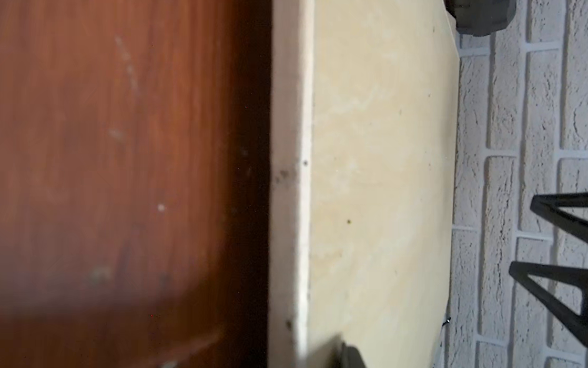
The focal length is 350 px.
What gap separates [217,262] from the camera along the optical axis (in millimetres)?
82

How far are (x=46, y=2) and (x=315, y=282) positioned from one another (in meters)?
0.066

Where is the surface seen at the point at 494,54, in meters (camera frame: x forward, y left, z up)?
(0.501, -0.299, 0.180)

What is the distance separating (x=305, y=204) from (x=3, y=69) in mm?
48

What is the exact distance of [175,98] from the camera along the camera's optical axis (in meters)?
0.067

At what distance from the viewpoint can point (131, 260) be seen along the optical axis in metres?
0.063

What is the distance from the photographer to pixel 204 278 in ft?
0.261

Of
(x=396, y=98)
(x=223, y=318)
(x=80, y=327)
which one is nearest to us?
(x=80, y=327)

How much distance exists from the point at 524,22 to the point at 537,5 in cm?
2.7

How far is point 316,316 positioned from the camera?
0.263ft

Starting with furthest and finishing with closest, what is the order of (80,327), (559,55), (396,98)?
(559,55) > (396,98) > (80,327)

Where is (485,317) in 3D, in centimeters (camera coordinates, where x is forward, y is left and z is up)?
(51.4, -27.9, -18.0)

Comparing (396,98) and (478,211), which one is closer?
(396,98)

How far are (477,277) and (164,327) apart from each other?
0.545 metres

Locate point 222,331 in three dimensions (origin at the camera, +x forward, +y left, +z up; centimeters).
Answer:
(8.7, 1.6, -3.2)

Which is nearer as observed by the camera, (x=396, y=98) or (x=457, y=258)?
(x=396, y=98)

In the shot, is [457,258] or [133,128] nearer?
[133,128]

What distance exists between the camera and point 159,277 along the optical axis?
0.226 feet

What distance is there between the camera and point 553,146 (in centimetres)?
46.9

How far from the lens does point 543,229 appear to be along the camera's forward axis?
0.477m

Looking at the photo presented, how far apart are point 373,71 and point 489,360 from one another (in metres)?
0.547

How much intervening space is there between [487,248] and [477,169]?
109mm

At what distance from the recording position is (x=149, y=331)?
68mm
